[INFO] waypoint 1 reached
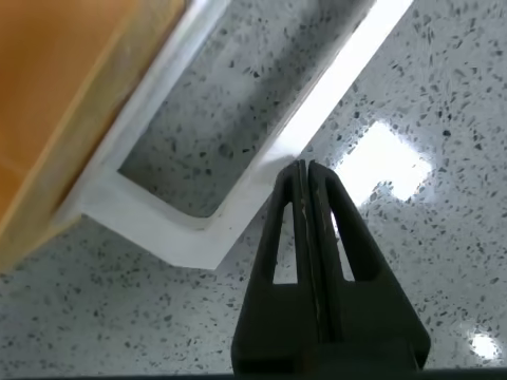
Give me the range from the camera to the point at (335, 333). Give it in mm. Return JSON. {"result_mm": 67}
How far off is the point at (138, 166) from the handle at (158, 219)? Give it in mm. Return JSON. {"result_mm": 27}
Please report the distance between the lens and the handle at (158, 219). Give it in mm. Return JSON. {"result_mm": 155}
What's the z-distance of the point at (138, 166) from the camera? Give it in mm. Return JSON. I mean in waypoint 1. {"result_mm": 163}
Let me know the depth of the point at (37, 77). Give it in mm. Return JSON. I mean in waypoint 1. {"result_mm": 142}
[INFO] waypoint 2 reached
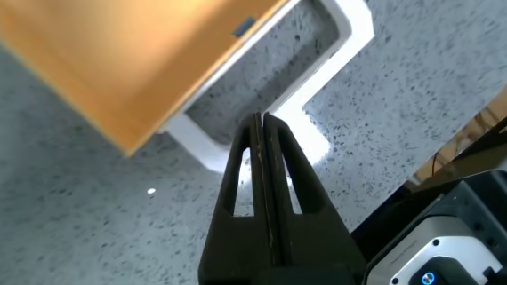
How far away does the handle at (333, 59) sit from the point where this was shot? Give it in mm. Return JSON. {"result_mm": 190}
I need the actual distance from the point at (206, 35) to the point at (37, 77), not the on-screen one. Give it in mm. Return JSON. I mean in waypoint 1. {"result_mm": 71}
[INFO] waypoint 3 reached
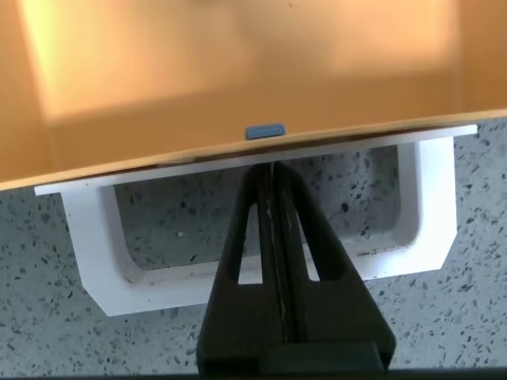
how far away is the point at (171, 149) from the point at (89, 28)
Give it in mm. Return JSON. {"result_mm": 62}
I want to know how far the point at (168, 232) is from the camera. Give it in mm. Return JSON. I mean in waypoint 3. {"result_mm": 161}
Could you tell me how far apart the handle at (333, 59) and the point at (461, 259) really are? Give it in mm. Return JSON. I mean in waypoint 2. {"result_mm": 286}
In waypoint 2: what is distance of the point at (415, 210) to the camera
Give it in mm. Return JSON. {"result_mm": 341}
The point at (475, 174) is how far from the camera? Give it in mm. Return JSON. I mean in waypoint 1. {"result_mm": 168}
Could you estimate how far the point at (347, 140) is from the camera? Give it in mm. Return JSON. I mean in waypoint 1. {"result_mm": 163}
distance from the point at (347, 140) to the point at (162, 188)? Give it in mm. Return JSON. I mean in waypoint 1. {"result_mm": 92}
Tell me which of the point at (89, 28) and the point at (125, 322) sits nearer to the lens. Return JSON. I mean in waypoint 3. {"result": "point at (89, 28)"}
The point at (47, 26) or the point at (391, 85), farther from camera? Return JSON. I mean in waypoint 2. {"result": "point at (391, 85)"}
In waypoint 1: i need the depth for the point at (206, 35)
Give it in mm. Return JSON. {"result_mm": 152}
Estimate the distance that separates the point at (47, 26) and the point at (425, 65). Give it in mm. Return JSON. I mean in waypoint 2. {"result_mm": 281}
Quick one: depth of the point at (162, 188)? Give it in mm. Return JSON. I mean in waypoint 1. {"result_mm": 165}
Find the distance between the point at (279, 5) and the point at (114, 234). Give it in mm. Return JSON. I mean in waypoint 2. {"result_mm": 195}
